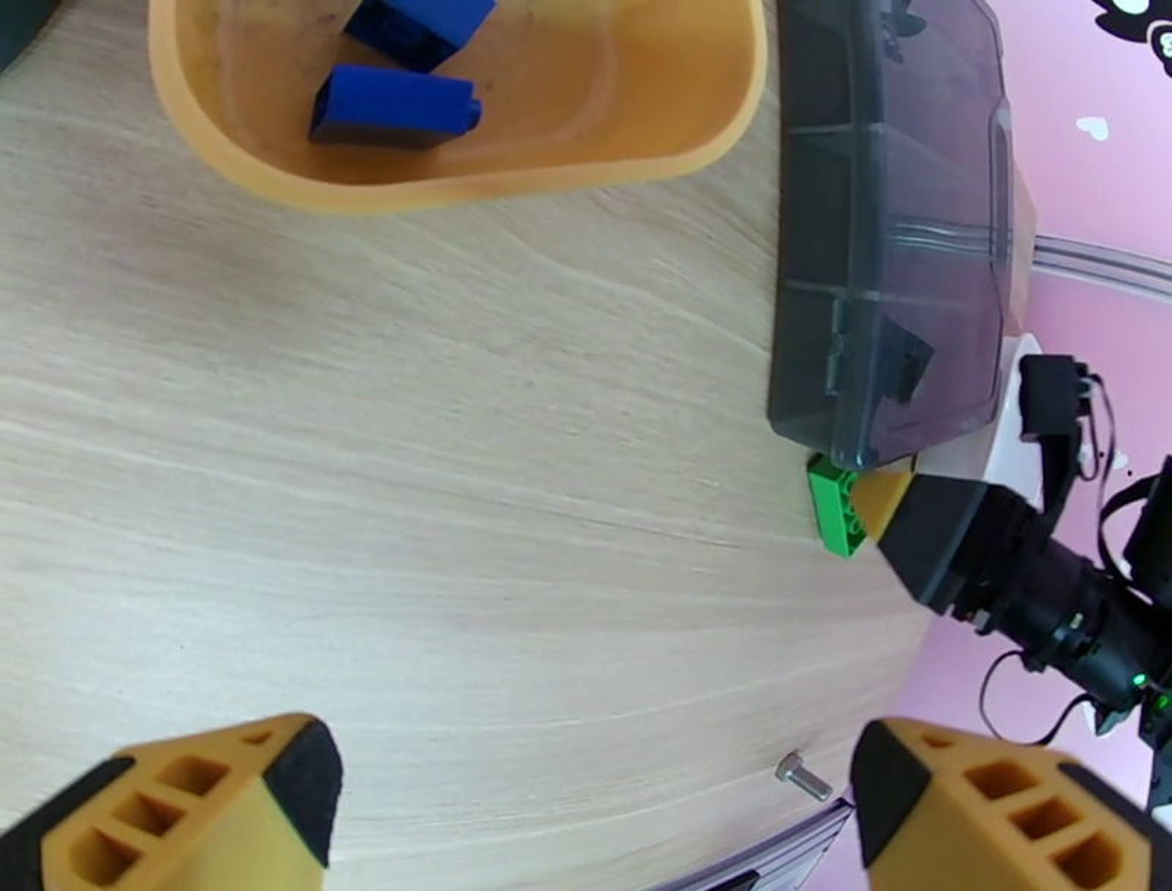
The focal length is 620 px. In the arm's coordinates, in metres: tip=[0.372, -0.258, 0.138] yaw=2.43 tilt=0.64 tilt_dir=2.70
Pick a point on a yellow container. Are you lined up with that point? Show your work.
Yellow container: pixel (599, 91)
Spot straight below the gripper: (363, 507)
Error right in the image: about 0.085 m
Error up in the image: about 0.138 m
Image right, in the arm's axes = (cos(yaw), sin(yaw)) = (cos(2.43), sin(2.43)) = (-0.757, 0.653)
Image up, in the arm's axes = (-sin(yaw), cos(yaw)) = (-0.653, -0.757)
Move = error right * image right + error up * image up = 0.085 * (-0.757, 0.653) + 0.138 * (-0.653, -0.757) = (-0.154, -0.049) m
Goal = tip + move = (0.372, -0.258) + (-0.154, -0.049) = (0.218, -0.307) m
Distance to move = sqrt((-0.154)^2 + (-0.049)^2) = 0.162 m
Lined up (within 0.02 m)? 0.162 >= 0.02, so no
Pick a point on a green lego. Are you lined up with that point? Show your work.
Green lego: pixel (832, 484)
Spot straight below the gripper: (363, 507)
Error right in the image: about 0.235 m
Error up in the image: about -0.035 m (as if seen from straight overhead; perspective puts the point's pixel above the landing spot)
Image right, in the arm's axes = (cos(yaw), sin(yaw)) = (cos(2.43), sin(2.43)) = (-0.757, 0.653)
Image up, in the arm's axes = (-sin(yaw), cos(yaw)) = (-0.653, -0.757)
Move = error right * image right + error up * image up = 0.235 * (-0.757, 0.653) + (-0.035) * (-0.653, -0.757) = (-0.155, 0.180) m
Goal = tip + move = (0.372, -0.258) + (-0.155, 0.180) = (0.217, -0.078) m
Distance to move = sqrt((-0.155)^2 + 0.180^2) = 0.238 m
Lined up (within 0.02 m)? 0.238 >= 0.02, so no
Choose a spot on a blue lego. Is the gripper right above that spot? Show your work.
Blue lego: pixel (421, 35)
Spot straight below the gripper: (363, 507)
Error right in the image: about 0.011 m
Error up in the image: about 0.140 m
Image right, in the arm's axes = (cos(yaw), sin(yaw)) = (cos(2.43), sin(2.43)) = (-0.757, 0.653)
Image up, in the arm's axes = (-sin(yaw), cos(yaw)) = (-0.653, -0.757)
Move = error right * image right + error up * image up = 0.011 * (-0.757, 0.653) + 0.140 * (-0.653, -0.757) = (-0.100, -0.099) m
Goal = tip + move = (0.372, -0.258) + (-0.100, -0.099) = (0.272, -0.357) m
Distance to move = sqrt((-0.100)^2 + (-0.099)^2) = 0.141 m
Lined up (within 0.02 m)? 0.141 >= 0.02, so no
